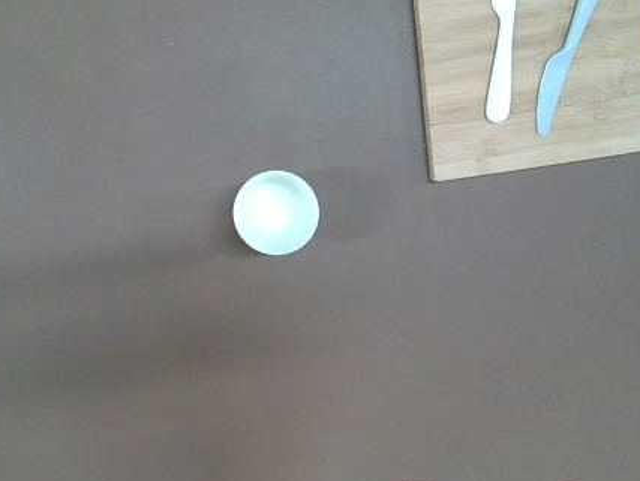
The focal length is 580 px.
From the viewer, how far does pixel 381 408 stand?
648mm

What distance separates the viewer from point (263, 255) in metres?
0.612

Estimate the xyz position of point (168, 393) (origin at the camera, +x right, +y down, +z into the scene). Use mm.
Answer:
(-170, 171, 628)

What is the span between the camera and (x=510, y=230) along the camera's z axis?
24.66 inches

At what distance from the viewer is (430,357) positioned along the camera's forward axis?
0.643m

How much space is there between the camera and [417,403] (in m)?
0.650

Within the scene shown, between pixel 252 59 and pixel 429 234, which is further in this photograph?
pixel 429 234

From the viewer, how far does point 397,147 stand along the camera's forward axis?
1.985ft

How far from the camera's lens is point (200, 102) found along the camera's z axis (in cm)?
58.4

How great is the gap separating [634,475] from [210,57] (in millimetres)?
667

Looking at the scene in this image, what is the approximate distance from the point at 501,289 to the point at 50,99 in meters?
0.507

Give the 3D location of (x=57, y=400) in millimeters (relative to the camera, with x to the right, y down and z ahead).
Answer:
(-296, 180, 620)

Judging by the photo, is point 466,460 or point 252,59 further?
point 466,460

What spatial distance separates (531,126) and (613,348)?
26.5 cm

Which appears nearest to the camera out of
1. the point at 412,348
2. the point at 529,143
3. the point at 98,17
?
the point at 98,17

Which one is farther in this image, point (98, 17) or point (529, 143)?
point (529, 143)

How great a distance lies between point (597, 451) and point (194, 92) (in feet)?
1.971

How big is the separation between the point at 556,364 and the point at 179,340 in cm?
41.9

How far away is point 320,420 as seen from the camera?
0.645 metres

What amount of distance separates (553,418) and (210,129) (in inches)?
19.53

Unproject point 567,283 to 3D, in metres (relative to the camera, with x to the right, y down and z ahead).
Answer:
(0.264, 0.048, 0.640)

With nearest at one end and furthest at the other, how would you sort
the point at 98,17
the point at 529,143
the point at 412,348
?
the point at 98,17
the point at 529,143
the point at 412,348

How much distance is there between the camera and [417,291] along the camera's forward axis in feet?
2.066
